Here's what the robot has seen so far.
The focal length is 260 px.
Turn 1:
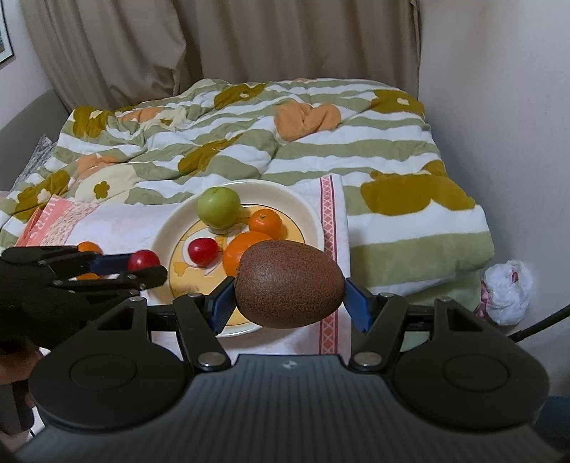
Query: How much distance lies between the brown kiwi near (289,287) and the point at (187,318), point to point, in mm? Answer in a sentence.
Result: My estimate is 52 millimetres.
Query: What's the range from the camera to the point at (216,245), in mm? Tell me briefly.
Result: Estimated at 291 millimetres.
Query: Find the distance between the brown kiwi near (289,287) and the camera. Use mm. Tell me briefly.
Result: 117 millimetres from the camera.
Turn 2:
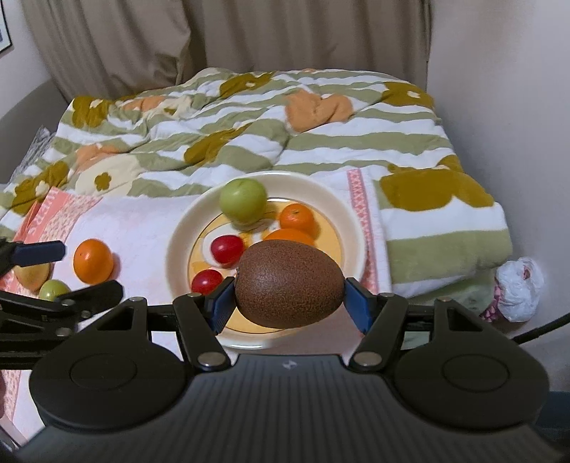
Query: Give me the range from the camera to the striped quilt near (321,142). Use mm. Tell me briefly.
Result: Somewhere near 713 millimetres.
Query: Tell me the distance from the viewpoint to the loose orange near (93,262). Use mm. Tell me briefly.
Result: About 250 millimetres from the camera.
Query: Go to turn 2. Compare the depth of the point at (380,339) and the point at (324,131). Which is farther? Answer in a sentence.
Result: The point at (324,131), it's more distant.
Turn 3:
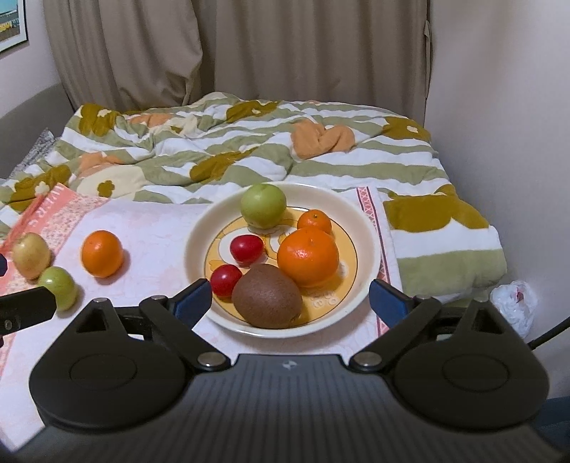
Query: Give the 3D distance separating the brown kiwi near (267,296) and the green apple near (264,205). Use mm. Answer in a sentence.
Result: It comes to 112 millimetres.
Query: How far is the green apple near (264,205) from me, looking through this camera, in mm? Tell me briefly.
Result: Approximately 287 millimetres.
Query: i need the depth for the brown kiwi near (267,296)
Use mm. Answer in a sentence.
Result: It's 205 millimetres away.
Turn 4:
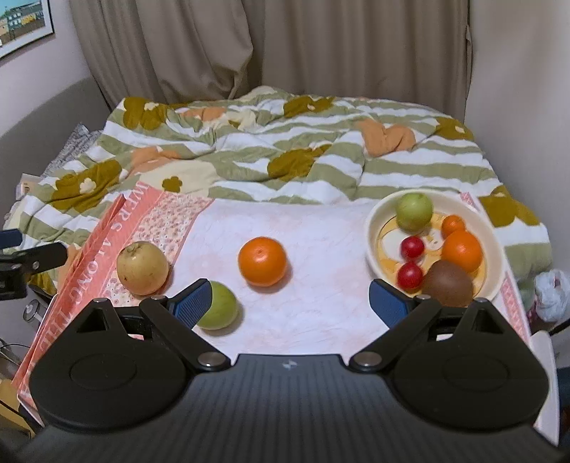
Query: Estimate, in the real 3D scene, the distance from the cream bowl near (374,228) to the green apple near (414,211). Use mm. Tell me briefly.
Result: Just about 57 millimetres.
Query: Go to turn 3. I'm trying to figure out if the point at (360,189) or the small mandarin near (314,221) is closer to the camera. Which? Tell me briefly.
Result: Closer: the small mandarin near (314,221)
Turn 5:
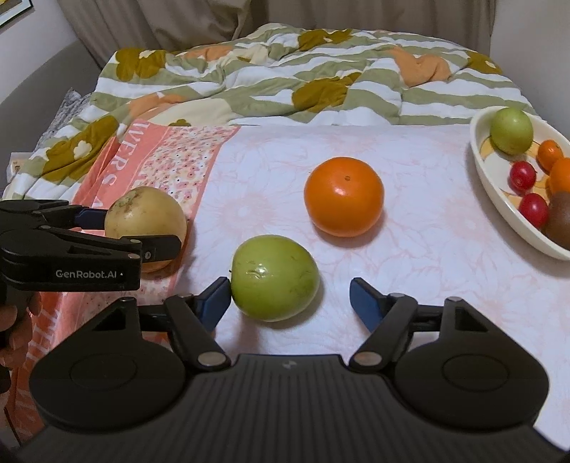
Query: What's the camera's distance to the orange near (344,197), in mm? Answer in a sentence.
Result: The orange near (344,197) sits about 171 millimetres away.
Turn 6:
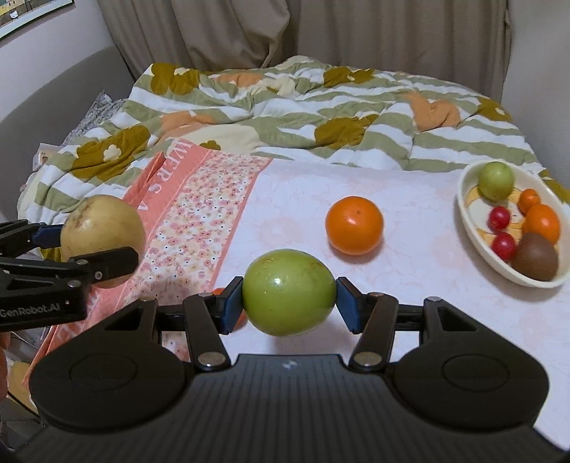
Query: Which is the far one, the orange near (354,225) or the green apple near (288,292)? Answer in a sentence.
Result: The orange is the more distant one.
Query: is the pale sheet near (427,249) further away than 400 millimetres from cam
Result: No
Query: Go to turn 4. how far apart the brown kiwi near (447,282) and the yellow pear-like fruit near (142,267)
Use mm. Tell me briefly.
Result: approx 350 millimetres
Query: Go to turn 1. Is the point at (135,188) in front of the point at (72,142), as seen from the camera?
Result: Yes
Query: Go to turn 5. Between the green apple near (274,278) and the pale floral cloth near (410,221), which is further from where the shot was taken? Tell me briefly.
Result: Probably the pale floral cloth.
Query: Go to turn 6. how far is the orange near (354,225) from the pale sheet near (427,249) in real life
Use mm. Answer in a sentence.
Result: It's about 94 millimetres.
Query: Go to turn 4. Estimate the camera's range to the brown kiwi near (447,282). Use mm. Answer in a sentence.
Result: The brown kiwi near (447,282) sits about 241 millimetres away.
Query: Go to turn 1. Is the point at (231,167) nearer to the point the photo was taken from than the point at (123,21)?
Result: Yes
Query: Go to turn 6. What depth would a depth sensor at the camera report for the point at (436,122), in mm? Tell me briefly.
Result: Somewhere near 720 millimetres.
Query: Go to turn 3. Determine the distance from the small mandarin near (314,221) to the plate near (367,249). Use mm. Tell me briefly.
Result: Looks like 62 millimetres.
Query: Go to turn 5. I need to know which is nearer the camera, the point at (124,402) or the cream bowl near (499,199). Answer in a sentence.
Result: It looks like the point at (124,402) is nearer.
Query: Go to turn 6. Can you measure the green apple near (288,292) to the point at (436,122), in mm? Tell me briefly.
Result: Estimated: 840 millimetres.
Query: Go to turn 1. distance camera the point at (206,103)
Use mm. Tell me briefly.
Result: About 1020 millimetres.
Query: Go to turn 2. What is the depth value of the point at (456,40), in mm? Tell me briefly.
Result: About 650 millimetres.
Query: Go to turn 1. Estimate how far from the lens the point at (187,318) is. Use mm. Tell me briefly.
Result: Approximately 78 millimetres.
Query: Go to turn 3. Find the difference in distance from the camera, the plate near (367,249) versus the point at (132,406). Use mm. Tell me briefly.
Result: 224 millimetres farther.
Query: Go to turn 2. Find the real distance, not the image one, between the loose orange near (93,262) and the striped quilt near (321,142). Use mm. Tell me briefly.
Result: 621 millimetres
